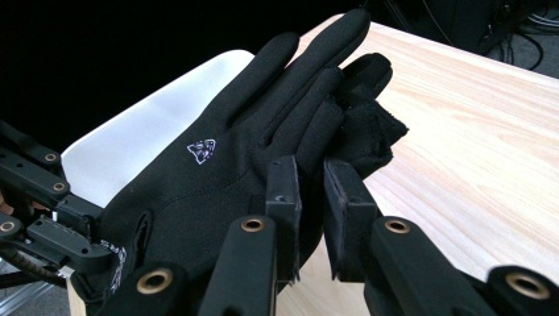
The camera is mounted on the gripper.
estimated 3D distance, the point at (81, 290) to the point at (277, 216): 5.8 inches
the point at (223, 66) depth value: 15.5 inches
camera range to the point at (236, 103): 5.1 inches
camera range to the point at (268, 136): 4.3 inches
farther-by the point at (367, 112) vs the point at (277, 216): 1.1 inches
